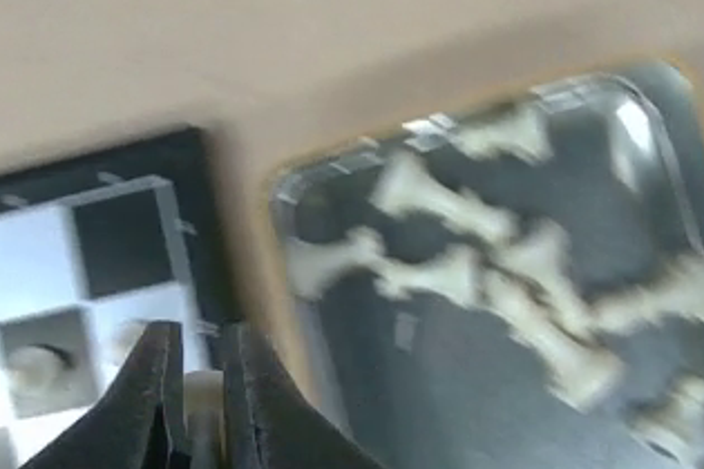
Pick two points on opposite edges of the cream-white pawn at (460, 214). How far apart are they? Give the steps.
Real size ≈ 4.2 cm
Opposite edges: (380, 174), (508, 238)
Apparent size = √((508 − 380)² + (238 − 174)²) = 143 px
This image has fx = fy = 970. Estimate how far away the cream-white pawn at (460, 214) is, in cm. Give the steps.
Depth = focal length × real size ÷ apparent size = 970 × 4.2 ÷ 143 = 28.5 cm
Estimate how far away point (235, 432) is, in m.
0.101
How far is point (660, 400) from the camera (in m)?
0.281
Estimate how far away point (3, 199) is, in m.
0.307
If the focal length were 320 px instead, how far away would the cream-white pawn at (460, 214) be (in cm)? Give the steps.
Depth = focal length × real size ÷ apparent size = 320 × 4.2 ÷ 143 = 9.4 cm
